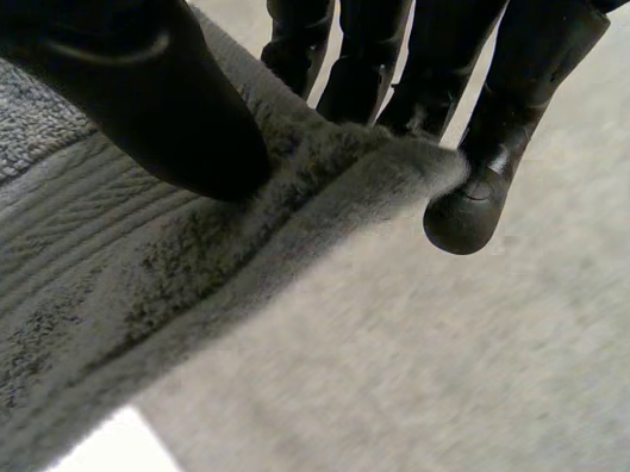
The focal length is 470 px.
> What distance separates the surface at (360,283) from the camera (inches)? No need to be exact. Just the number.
27
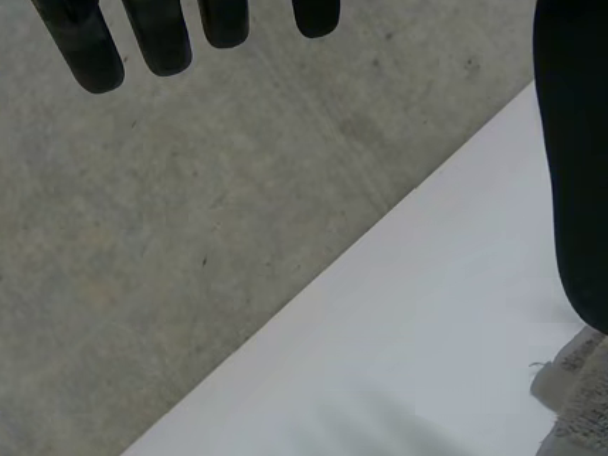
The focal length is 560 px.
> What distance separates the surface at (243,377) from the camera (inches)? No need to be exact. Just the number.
22
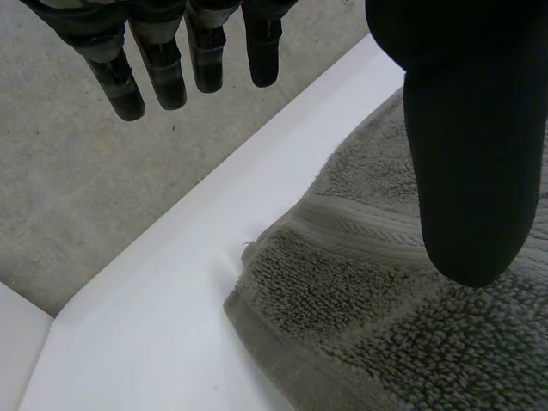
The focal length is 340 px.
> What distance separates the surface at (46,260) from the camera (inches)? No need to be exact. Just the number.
21
